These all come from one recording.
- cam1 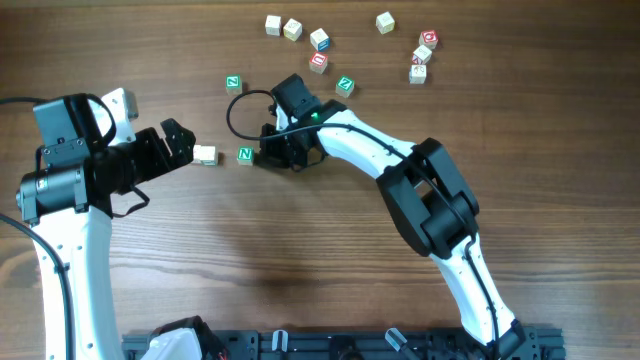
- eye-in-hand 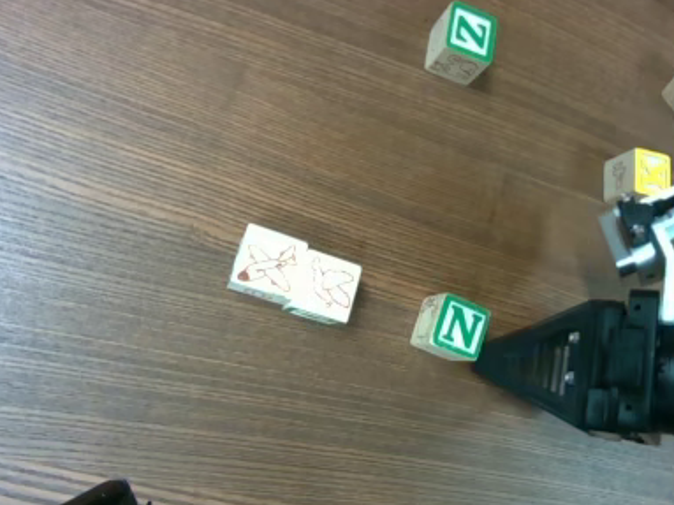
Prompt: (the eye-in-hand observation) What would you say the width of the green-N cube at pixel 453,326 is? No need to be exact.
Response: 38 mm

